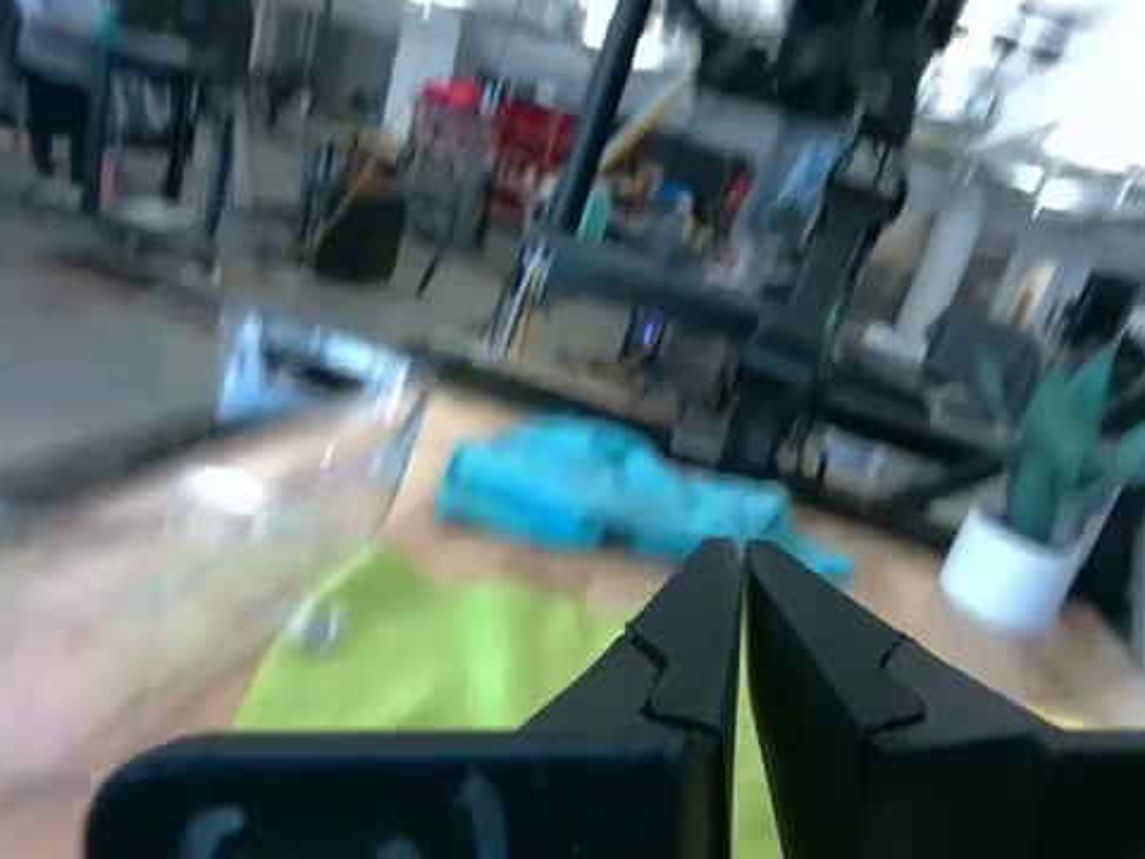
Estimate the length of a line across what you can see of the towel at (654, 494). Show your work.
Real size ≈ 24.9 cm
Opposite edges: (447, 468), (790, 511)
Size in the image = √((790 − 447)² + (511 − 468)²) = 346 px
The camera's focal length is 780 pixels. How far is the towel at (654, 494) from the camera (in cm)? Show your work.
Distance from the camera = focal length × real size / size in the image = 780 × 24.9 / 346 = 56.1 cm
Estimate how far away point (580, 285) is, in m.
1.033
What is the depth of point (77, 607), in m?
0.280
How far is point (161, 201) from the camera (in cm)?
351.3
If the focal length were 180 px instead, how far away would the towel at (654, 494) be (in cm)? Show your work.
Distance from the camera = focal length × real size / size in the image = 180 × 24.9 / 346 = 13.0 cm
